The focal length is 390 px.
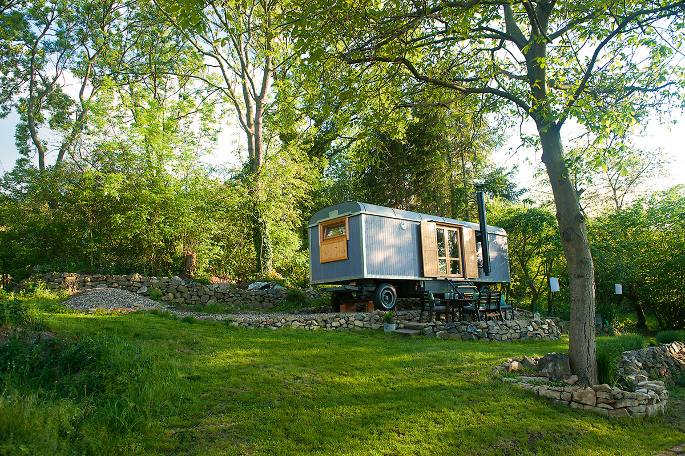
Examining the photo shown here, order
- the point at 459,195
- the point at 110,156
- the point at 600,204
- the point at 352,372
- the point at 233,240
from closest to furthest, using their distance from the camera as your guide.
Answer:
the point at 352,372 < the point at 110,156 < the point at 233,240 < the point at 459,195 < the point at 600,204

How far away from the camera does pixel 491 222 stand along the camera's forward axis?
15727 mm

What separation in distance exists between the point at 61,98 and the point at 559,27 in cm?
1888

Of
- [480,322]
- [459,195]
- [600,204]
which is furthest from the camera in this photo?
[600,204]

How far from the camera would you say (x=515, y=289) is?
614 inches

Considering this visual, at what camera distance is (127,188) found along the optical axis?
10742 mm

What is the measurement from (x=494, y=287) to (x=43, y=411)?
37.4 feet

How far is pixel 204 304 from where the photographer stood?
10109 mm

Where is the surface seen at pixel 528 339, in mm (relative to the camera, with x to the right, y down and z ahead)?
(3825, 2297, 8047)

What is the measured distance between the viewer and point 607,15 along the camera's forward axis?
4.74 m

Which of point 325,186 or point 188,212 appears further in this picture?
point 325,186

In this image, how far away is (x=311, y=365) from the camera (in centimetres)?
472

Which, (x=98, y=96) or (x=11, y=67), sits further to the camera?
(x=11, y=67)

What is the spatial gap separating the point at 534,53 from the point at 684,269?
9.78 metres

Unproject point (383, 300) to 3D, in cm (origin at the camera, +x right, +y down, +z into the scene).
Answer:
(96, 170, 916)

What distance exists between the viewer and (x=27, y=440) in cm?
234

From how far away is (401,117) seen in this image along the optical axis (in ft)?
22.7

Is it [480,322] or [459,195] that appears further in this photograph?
[459,195]

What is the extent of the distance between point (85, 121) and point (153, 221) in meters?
4.16

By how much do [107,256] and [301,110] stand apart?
822 cm

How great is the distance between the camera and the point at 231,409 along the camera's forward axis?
3355 mm

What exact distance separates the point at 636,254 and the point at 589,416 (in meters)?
10.3

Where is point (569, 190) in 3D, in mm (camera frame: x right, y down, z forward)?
(2810, -469, 4828)
